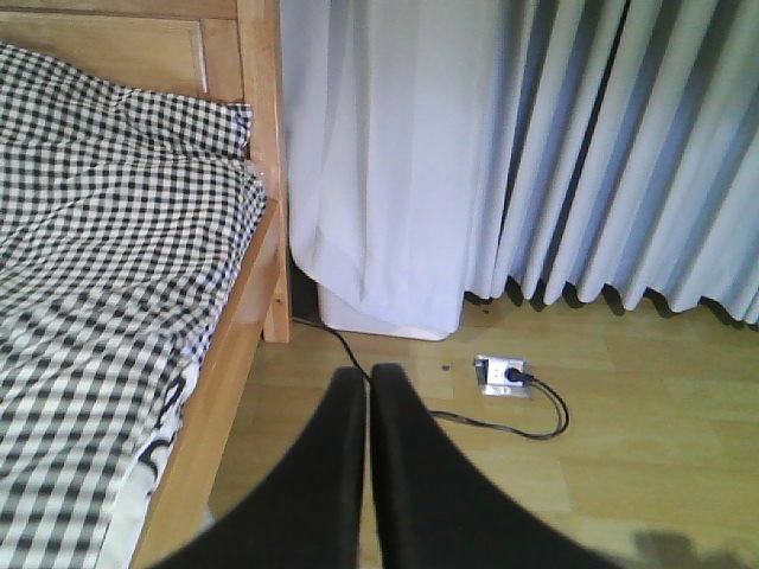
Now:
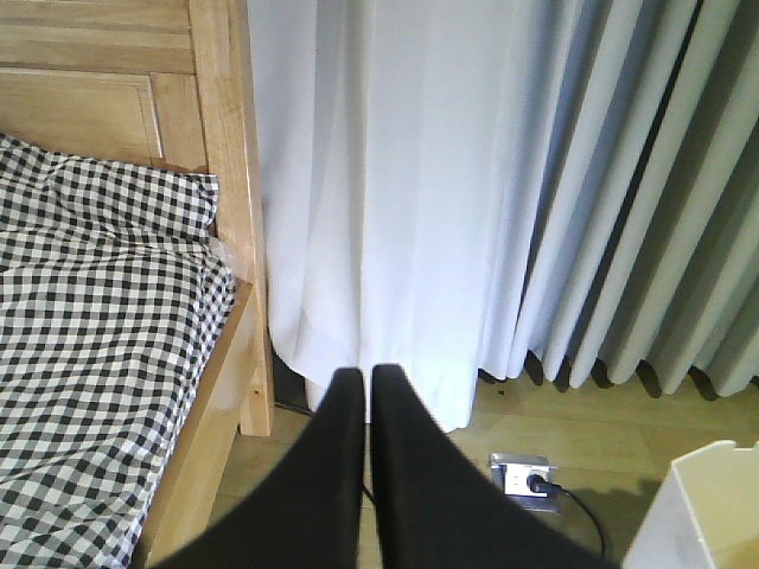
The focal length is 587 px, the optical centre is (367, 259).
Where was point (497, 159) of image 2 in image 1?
[478, 94]
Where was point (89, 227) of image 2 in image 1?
[151, 143]
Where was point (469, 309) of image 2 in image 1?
[456, 226]
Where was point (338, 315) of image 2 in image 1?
[347, 231]
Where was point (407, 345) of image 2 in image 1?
[405, 259]
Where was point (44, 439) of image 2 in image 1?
[142, 271]
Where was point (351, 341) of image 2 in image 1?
[358, 254]
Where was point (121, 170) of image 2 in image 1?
[175, 99]
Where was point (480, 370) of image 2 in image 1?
[467, 292]
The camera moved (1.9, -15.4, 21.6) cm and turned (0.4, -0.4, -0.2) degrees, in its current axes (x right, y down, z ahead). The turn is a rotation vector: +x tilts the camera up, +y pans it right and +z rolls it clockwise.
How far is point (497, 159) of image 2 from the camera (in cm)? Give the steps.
In image 1: (478, 94)
Lens distortion: small
Corrected for the turn = (478, 94) rotated by (-0.4, 0.4, 0.2) degrees = (483, 99)
Shift in y = 99 - 159 = -60 px
Pixels from centre = 99 - 259 = -160 px
Depth = (focal length * move down - pixels from centre * move ahead) / shift = (587 * (-15.4) - (-160) * 21.6) / (-60) = (-9039.8 - (-3456)) / (-60) = -5583.8 / (-60) = 93.1 cm
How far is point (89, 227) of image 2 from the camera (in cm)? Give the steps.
In image 1: (151, 143)
Lens distortion: small
Corrected for the turn = (151, 143) rotated by (-0.4, 0.4, 0.2) degrees = (156, 147)
Shift in y = 147 - 227 = -80 px
Pixels from centre = 147 - 259 = -112 px
Depth = (focal length * move down - pixels from centre * move ahead) / shift = (587 * (-15.4) - (-112) * 21.6) / (-80) = (-9039.8 - (-2419.2)) / (-80) = -6620.6 / (-80) = 82.8 cm
